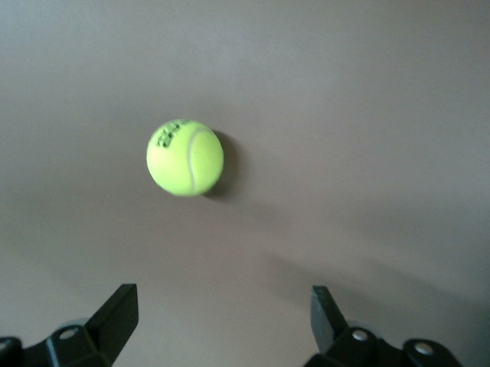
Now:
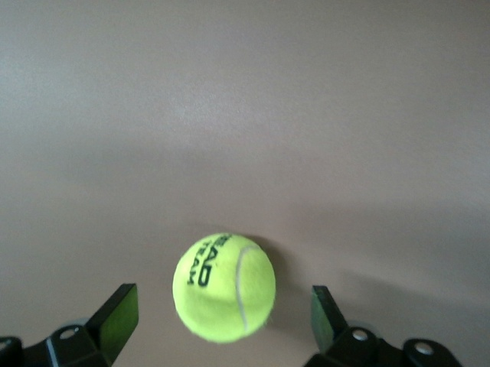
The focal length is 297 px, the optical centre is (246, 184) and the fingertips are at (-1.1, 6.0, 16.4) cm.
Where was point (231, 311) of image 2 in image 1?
[183, 166]
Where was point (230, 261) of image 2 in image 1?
[187, 134]
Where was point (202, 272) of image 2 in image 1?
[166, 138]
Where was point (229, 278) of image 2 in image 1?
[184, 144]
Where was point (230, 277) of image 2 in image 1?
[185, 143]
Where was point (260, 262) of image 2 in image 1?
[210, 139]
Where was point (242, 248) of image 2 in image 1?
[198, 128]
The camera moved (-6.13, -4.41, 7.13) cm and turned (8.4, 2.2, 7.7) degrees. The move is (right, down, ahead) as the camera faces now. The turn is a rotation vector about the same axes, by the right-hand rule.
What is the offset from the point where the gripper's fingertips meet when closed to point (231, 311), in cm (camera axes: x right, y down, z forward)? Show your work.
Match in image 1: (183, 166)
Lens distortion: small
With the camera's turn undone = (183, 166) rotated by (-8.4, -2.2, -7.7) degrees = (172, 219)
Disparity in y = 219 - 311 = -92 px
Pixels from centre = 219 - 184 = 35 px
Depth = (focal length · move down - pixels from centre · move ahead) / disparity = (297 · (-4.41) - 35 · 7.13) / (-92) = (-1309.77 - 249.55) / (-92) = -1559.32 / (-92) = 16.9 cm
Right of the camera = (x - centre x) · depth / focal length = (231 - 246) · 16.9 / 297 = -0.9 cm
Down from the camera = (y - centre y) · depth / focal length = (311 - 184) · 16.9 / 297 = 7.2 cm
Offset = (right, down, depth) - fingertips = (-0.9, 7.2, 16.9) - (-1.1, 6.0, 16.4) = (0.2, 1.2, 0.5) cm
Would closing now pinch that exact spot? maybe
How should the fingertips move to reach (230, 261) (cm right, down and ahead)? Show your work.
Match in image 1: (187, 134)
Lens distortion: small
With the camera's turn undone = (187, 134) rotated by (-8.4, -2.2, -7.7) degrees = (173, 187)
Disparity in y = 187 - 261 = -74 px
Pixels from centre = 187 - 184 = 3 px
Depth = (focal length · move down - pixels from centre · move ahead) / disparity = (297 · (-4.41) - 3 · 7.13) / (-74) = (-1309.77 - 21.39) / (-74) = -1331.16 / (-74) = 18.0 cm
Right of the camera = (x - centre x) · depth / focal length = (230 - 246) · 18.0 / 297 = -1.0 cm
Down from the camera = (y - centre y) · depth / focal length = (261 - 184) · 18.0 / 297 = 4.7 cm
Offset = (right, down, depth) - fingertips = (-1.0, 4.7, 18.0) - (-1.1, 6.0, 16.4) = (0.1, -1.3, 1.6) cm
Would closing now pinch that exact spot? no
